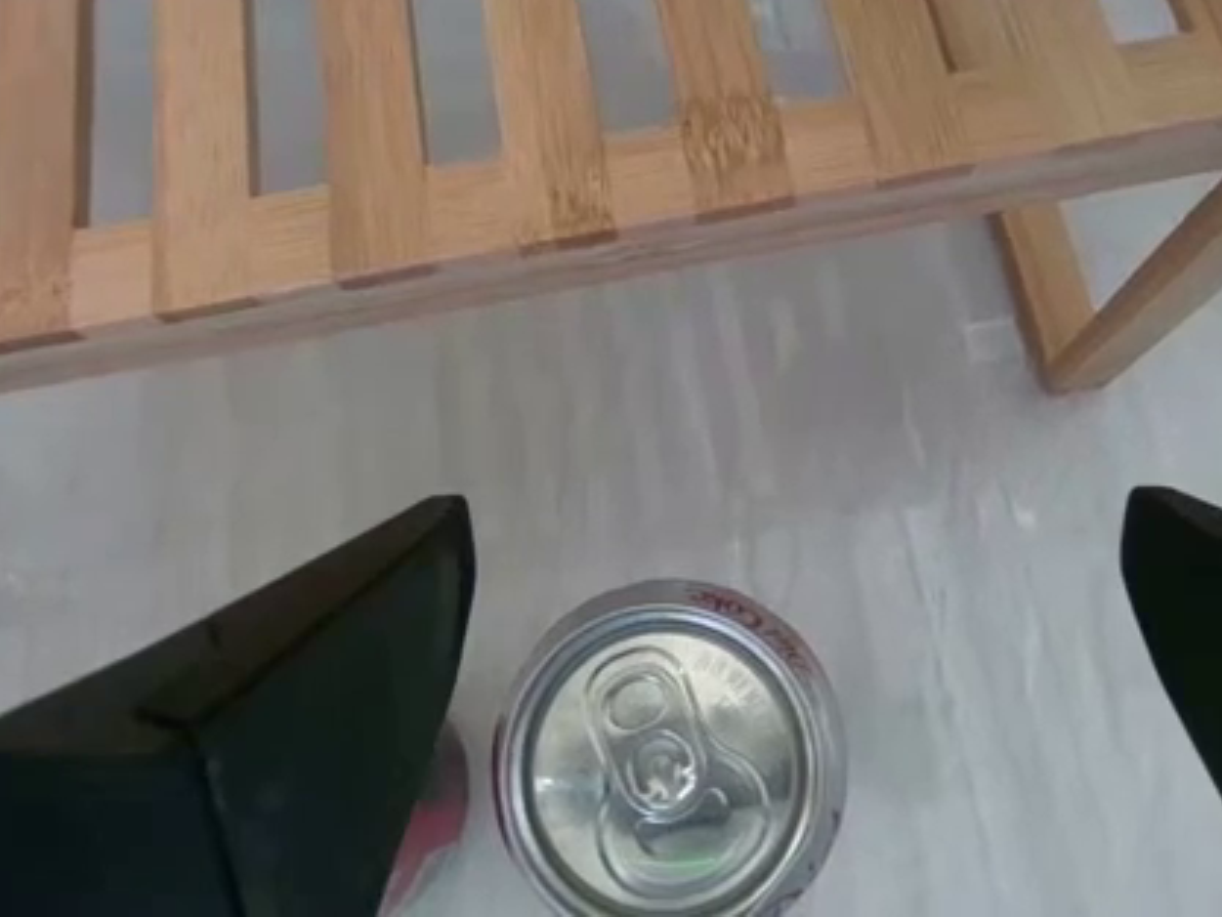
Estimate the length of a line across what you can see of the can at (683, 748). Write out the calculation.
Real span ~ 5.9 cm
Edge pixels: (496, 748), (842, 748)
Span in pixels = 842 - 496 = 346 px
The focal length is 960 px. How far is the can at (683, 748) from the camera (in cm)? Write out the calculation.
Depth = focal length * real span / span in pixels = 960 * 5.9 / 346 = 16.4 cm
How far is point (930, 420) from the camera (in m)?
0.299
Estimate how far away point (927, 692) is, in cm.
27.2
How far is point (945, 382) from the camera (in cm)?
30.3
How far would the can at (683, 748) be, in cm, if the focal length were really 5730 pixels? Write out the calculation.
Depth = focal length * real span / span in pixels = 5730 * 5.9 / 346 = 97.7 cm
